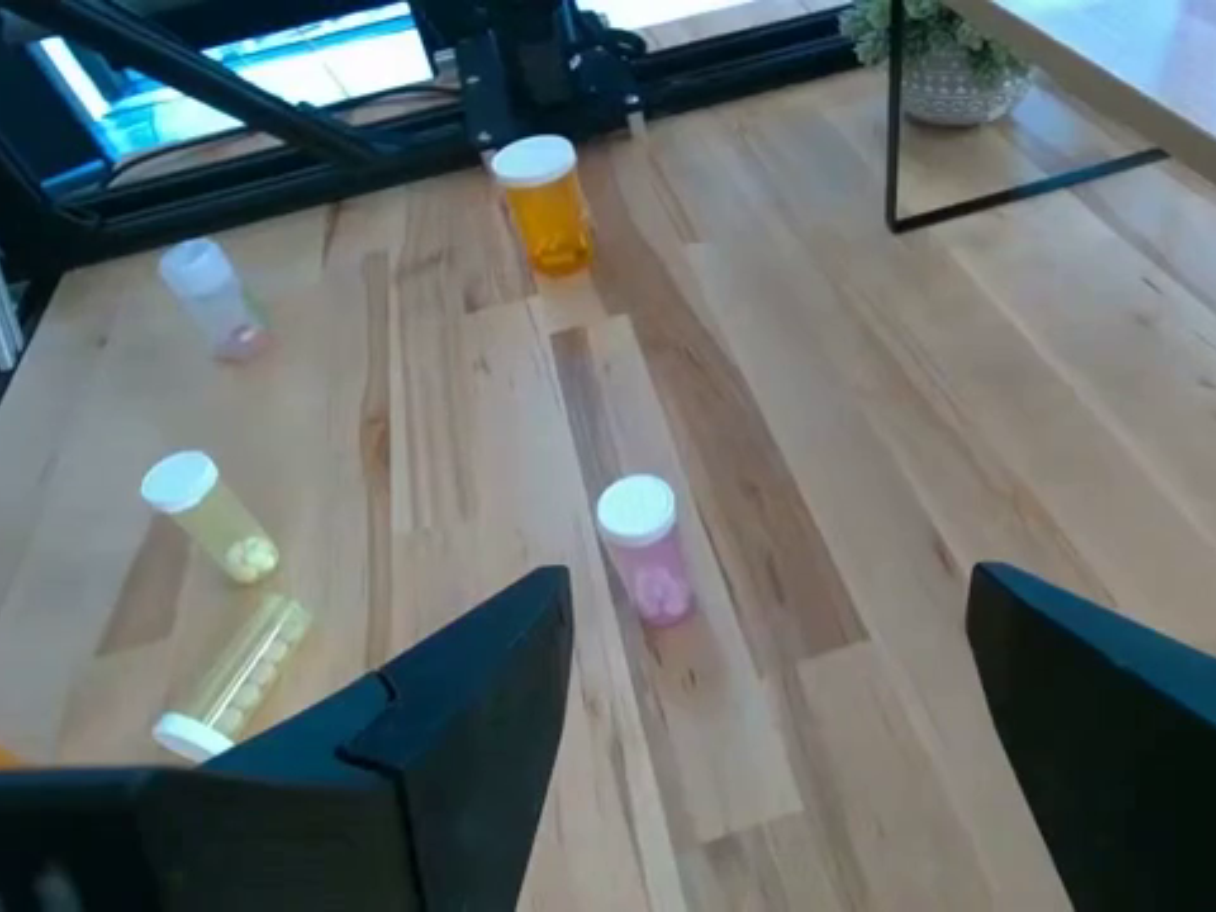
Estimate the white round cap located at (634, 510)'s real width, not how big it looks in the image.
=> 2.7 cm
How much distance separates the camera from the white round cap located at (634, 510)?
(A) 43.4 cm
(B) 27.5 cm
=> B
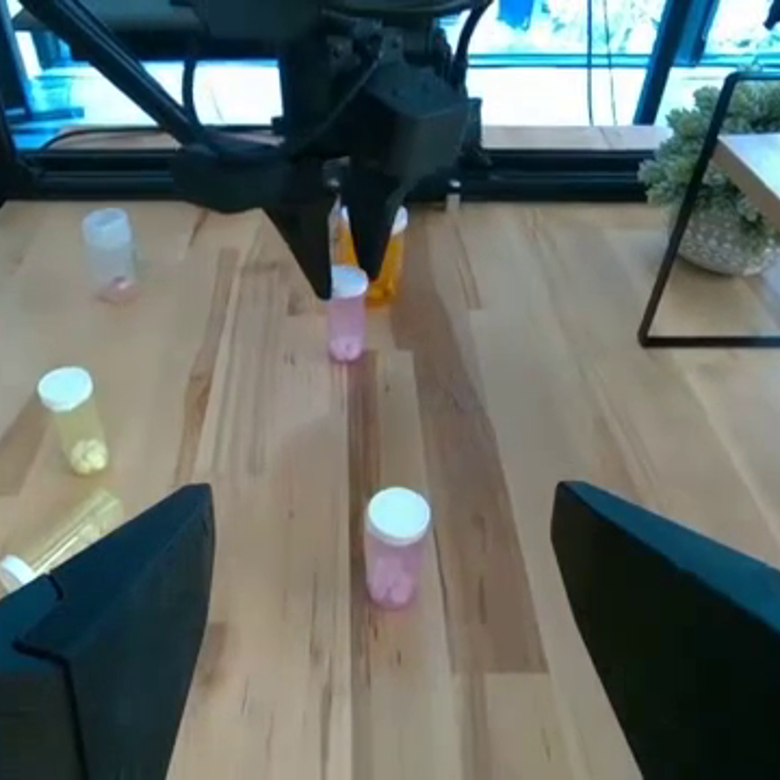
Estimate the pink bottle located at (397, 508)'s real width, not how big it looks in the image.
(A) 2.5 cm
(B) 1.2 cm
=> A
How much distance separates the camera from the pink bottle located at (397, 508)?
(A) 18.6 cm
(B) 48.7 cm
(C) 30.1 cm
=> C
